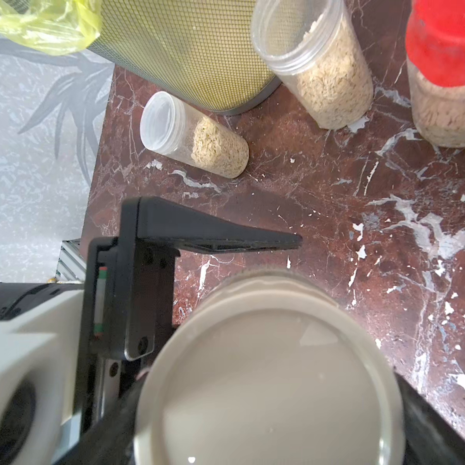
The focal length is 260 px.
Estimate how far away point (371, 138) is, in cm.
26.2
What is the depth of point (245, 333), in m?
0.080
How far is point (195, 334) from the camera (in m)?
0.077
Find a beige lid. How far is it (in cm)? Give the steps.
Position in the image: (270, 383)
Edges: (151, 368), (390, 368)
Span in the image = 390 − 151 = 239 px
Physical span ≈ 7.1 cm
Depth = focal length × physical span ÷ span in the image = 260 × 7.1 ÷ 239 = 7.7 cm
